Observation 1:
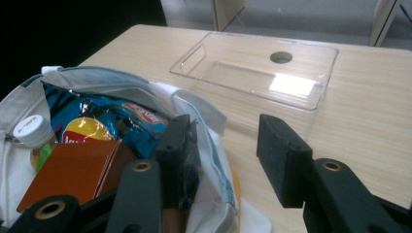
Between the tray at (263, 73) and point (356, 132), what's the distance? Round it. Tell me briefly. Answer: ~21 centimeters
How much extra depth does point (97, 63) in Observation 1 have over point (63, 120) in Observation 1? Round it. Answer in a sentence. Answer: I'd say 42 centimeters.
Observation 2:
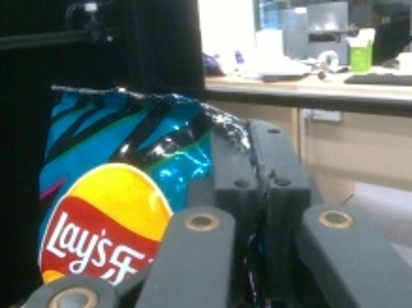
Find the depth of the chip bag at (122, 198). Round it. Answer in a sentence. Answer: I'd say 13 centimeters.
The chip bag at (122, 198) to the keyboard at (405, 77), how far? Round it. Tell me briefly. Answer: roughly 175 centimeters
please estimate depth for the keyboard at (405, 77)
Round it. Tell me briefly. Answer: Roughly 163 centimeters from the viewpoint.
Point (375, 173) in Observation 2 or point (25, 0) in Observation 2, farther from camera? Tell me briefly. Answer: Point (375, 173) in Observation 2.
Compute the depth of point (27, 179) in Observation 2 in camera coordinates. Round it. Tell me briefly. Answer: 141 centimeters.
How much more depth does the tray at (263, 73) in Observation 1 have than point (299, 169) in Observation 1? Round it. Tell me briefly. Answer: 39 centimeters behind.
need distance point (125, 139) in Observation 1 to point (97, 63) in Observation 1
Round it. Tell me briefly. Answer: Estimated: 54 centimeters.
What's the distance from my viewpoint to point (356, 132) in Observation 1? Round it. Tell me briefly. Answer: About 33 centimeters from the camera.
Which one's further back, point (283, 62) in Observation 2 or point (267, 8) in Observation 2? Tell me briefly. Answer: Farther: point (267, 8) in Observation 2
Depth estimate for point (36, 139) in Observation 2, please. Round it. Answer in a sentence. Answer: Its depth is about 141 centimeters.
